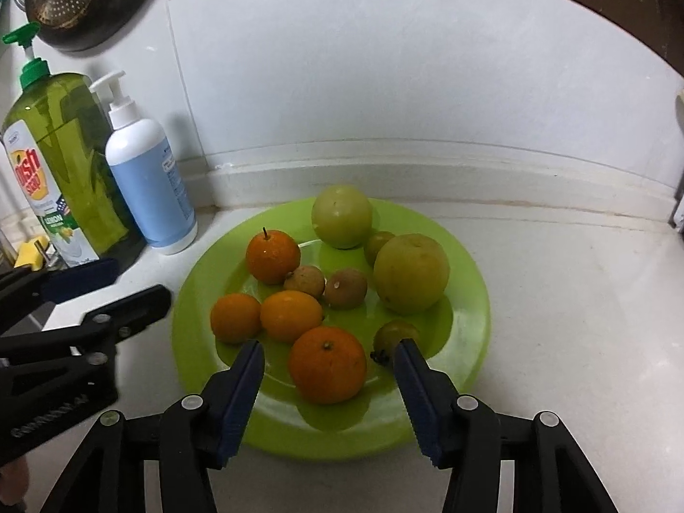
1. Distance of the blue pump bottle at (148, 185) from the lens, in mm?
217 mm
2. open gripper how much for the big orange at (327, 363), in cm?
4.0 cm
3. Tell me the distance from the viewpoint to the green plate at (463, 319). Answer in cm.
17.5 cm
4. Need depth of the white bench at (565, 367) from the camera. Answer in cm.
15.1 cm
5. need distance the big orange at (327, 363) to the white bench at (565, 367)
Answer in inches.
6.7 in
